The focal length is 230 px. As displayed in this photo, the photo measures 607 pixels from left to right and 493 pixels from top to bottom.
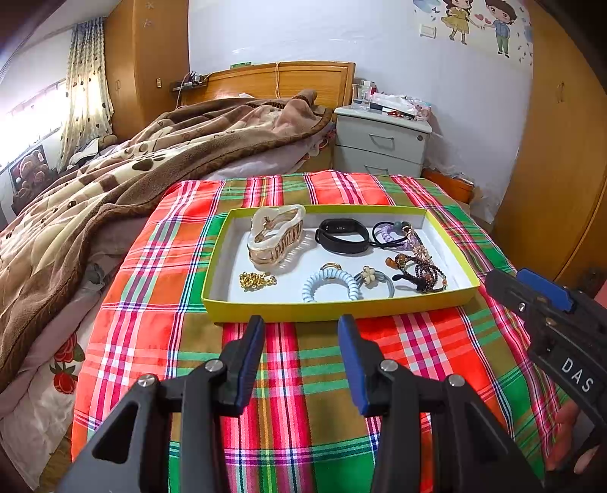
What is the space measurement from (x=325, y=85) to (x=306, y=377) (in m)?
1.398

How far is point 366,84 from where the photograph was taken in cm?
99.2

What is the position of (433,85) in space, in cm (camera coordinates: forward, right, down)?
(85.0, 73.5, -96.7)

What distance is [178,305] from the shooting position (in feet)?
0.709

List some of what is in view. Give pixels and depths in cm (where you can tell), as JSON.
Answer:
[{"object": "shallow yellow-rimmed tray", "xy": [334, 309], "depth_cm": 19.2}, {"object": "plaid cloth", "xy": [303, 379], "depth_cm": 17.0}, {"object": "brown blanket", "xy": [113, 171], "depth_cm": 59.7}, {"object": "gold chain", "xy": [255, 281]}, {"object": "grey nightstand", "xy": [383, 140], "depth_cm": 81.0}, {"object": "flower hair tie", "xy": [370, 276]}]

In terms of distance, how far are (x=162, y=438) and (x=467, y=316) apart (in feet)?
0.910

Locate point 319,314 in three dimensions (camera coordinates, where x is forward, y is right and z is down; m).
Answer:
(0.197, 0.017, 0.047)

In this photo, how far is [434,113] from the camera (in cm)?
95.4

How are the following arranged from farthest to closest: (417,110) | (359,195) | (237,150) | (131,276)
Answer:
1. (417,110)
2. (237,150)
3. (359,195)
4. (131,276)

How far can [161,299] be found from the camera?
0.722ft

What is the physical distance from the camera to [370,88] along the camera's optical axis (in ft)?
2.489

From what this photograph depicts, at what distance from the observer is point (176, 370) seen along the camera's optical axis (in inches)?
6.50

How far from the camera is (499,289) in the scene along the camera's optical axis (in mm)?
106

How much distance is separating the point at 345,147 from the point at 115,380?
1.027m

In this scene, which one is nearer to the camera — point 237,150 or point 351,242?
point 351,242

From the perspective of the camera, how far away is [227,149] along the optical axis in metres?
0.571

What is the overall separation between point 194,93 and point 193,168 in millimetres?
1566

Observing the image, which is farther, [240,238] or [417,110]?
[417,110]
